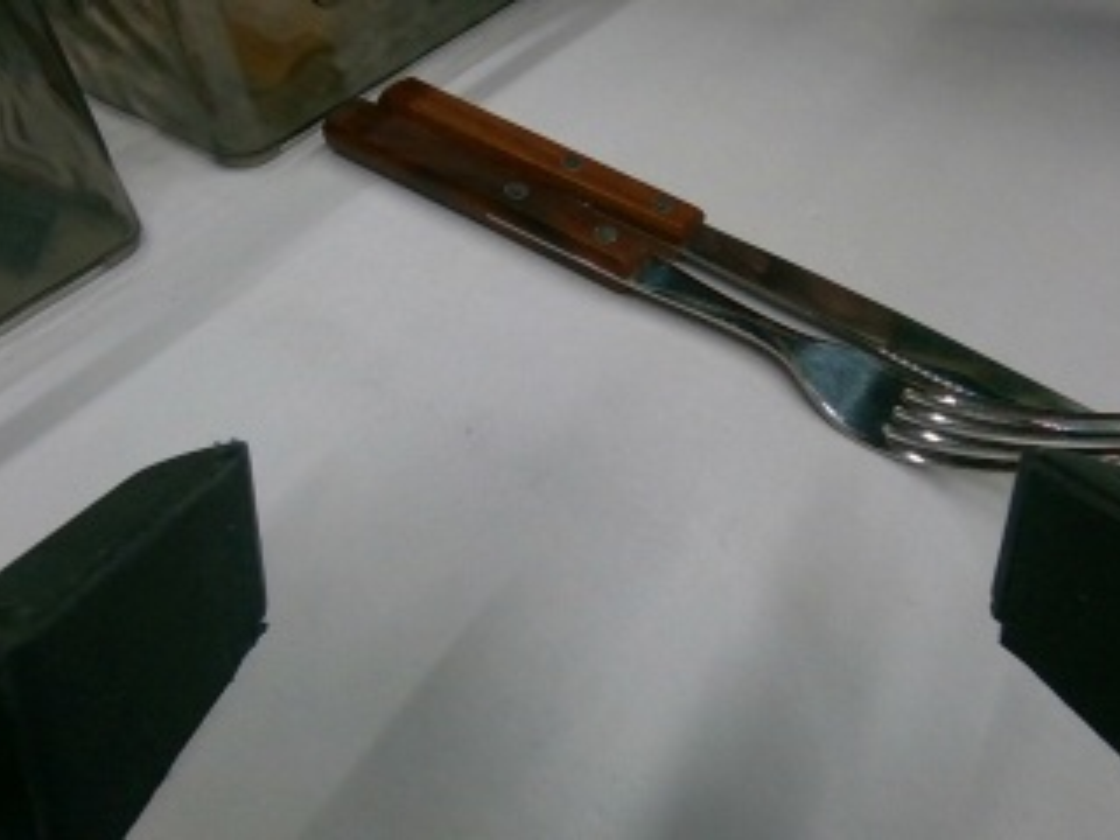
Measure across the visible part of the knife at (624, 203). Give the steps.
True size ≈ 18.5 cm
Edge pixels: (388, 85), (1039, 411)
Size in the image = √((1039 - 388)² + (411 - 85)²) = 728 px
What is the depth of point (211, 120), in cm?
19.7
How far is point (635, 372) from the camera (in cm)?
16.9
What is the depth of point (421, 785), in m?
0.115
